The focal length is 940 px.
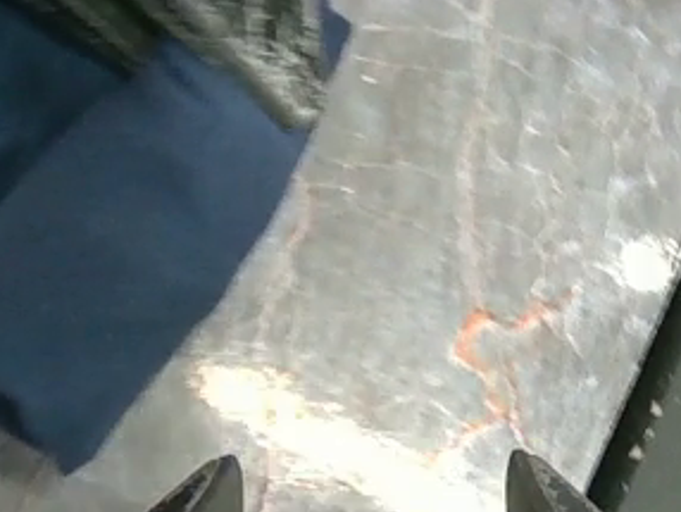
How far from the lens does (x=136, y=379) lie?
6.41 inches

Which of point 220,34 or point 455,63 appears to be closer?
point 220,34

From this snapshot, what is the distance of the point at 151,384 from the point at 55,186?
0.044 meters

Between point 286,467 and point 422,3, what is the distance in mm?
114

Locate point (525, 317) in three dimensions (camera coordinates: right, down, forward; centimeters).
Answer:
(4.2, 1.4, 20.9)

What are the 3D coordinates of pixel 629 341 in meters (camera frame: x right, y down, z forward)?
(0.067, 0.020, 0.214)

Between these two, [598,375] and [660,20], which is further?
[660,20]

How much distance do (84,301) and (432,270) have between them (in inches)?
3.14

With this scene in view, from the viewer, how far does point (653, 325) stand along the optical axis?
8.55 inches

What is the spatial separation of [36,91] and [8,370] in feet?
0.195

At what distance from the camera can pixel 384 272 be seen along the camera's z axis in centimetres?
20.3

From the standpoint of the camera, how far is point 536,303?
211 millimetres

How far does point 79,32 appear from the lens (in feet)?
0.557

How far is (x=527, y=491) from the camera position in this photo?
0.407ft

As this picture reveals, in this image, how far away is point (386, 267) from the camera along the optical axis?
20.4 centimetres

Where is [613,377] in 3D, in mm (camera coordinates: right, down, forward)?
(63, 28, 210)

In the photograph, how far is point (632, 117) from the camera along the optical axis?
23.4 centimetres

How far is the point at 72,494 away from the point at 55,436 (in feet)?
0.082

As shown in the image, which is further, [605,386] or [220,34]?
[605,386]

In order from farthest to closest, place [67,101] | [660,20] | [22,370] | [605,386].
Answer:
[660,20]
[605,386]
[67,101]
[22,370]

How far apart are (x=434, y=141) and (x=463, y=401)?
6.0cm

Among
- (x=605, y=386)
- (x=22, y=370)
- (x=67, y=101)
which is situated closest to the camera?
(x=22, y=370)

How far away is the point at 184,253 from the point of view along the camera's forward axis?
0.539 feet
